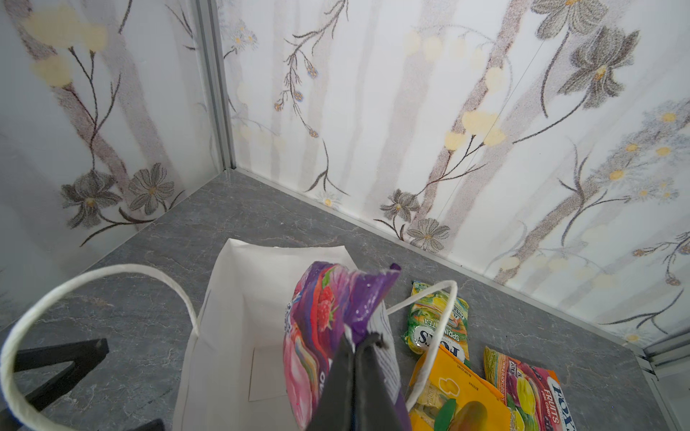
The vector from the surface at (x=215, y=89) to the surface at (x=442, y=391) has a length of 72.4 cm.
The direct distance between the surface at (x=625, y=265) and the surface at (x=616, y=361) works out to 20.4 cm.
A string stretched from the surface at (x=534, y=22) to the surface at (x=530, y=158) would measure 21.3 cm.
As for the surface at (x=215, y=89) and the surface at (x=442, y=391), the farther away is the surface at (x=215, y=89).
